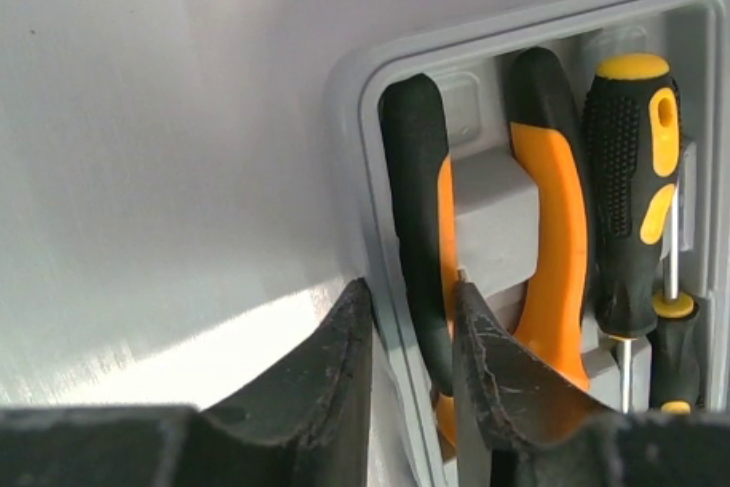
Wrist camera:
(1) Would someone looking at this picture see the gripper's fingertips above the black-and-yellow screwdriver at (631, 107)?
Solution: No
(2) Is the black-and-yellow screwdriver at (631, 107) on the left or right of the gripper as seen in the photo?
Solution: Right
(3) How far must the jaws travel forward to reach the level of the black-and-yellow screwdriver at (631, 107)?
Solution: Approx. 3.4cm
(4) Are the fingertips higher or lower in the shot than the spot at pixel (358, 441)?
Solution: Higher
